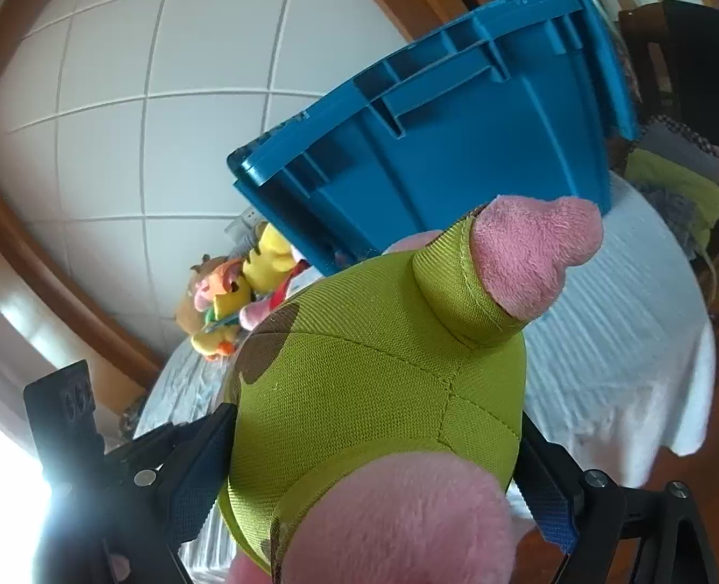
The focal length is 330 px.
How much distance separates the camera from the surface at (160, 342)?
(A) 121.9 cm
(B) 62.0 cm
A
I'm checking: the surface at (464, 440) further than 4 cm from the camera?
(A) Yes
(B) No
A
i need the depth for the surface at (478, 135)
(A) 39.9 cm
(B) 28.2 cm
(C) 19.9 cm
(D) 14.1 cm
B
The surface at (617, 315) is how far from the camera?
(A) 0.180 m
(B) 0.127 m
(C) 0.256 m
C
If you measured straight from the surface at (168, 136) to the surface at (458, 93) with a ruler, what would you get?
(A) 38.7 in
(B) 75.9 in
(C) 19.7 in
A
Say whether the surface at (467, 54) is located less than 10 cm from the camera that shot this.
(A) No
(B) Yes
A
